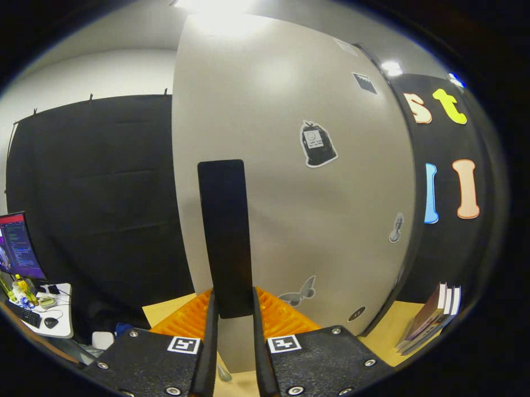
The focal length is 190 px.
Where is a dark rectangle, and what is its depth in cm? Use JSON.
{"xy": [221, 174], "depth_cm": 11.5}
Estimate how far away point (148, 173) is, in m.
0.906
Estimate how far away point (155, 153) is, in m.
0.906
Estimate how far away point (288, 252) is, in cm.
17.8
